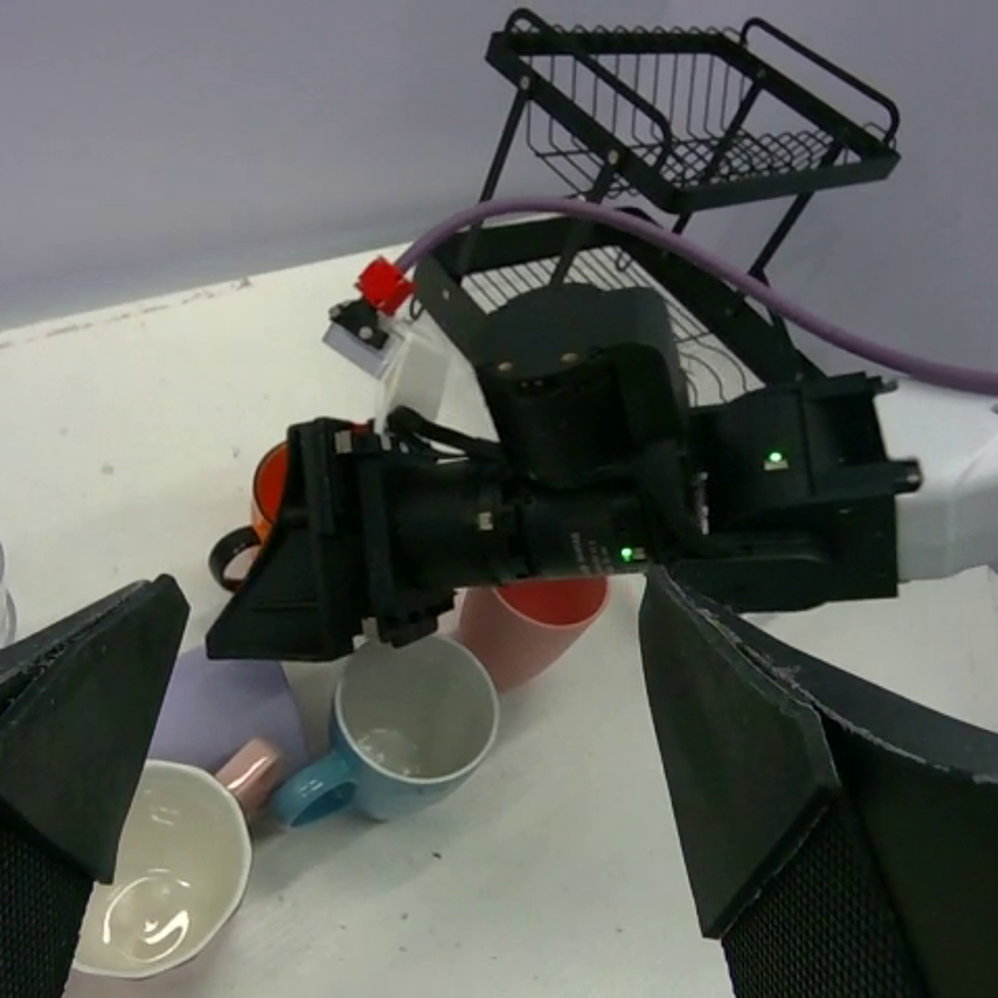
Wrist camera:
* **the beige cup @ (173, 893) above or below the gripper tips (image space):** below
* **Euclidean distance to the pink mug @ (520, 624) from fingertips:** 306 mm
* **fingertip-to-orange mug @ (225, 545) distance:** 329 mm
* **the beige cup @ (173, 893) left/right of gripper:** left
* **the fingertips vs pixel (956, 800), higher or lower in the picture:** higher
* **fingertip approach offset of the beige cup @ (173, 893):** 42 mm
